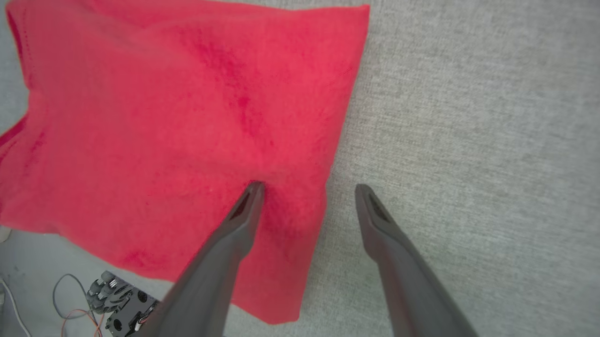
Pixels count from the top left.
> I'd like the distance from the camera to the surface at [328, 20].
Its depth is about 9.7 cm.
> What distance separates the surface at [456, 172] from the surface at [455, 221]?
2.2 cm or so.
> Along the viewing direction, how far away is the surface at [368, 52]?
10.8 cm, roughly.
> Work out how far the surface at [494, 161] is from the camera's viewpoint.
Depth: 9.7 cm.
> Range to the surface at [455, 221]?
Estimated at 10.3 cm.
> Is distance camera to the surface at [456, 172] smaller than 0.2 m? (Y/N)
Y.
